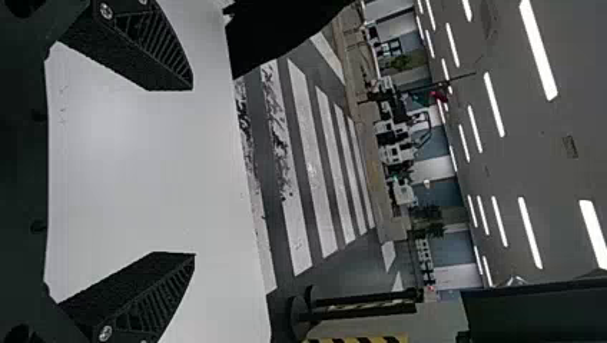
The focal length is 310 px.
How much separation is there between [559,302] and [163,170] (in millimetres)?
1561

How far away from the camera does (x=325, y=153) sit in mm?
4115

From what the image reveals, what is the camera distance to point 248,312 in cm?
60.5

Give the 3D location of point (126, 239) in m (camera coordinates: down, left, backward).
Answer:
(0.090, 0.236, -0.401)

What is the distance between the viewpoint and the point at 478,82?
6.56 m

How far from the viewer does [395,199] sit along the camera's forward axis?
351.74 inches

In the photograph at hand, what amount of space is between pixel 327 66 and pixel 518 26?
278.1 cm

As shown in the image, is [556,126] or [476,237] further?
[476,237]

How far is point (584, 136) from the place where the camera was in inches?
120.53

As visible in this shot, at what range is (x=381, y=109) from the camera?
908.1cm

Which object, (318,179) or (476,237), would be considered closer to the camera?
(318,179)

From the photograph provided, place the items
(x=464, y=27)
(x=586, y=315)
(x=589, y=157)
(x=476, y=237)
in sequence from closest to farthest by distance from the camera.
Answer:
1. (x=586, y=315)
2. (x=589, y=157)
3. (x=464, y=27)
4. (x=476, y=237)

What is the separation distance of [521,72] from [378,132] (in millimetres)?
4992

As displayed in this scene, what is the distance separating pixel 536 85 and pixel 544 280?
345.4 cm

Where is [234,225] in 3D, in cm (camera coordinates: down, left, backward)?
(11.0, 14.9, -62.2)

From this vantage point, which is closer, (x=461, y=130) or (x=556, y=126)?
(x=556, y=126)

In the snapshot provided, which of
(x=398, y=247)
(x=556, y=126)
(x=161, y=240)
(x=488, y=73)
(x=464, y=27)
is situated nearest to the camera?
(x=161, y=240)

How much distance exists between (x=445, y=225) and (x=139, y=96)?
1522.7cm

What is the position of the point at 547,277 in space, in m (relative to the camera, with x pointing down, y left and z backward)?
(1.777, -3.929, -5.062)

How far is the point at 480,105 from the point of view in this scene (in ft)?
22.65

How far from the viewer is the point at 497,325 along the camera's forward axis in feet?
4.26

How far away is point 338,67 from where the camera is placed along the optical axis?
251.68 inches

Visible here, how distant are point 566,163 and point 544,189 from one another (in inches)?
37.67
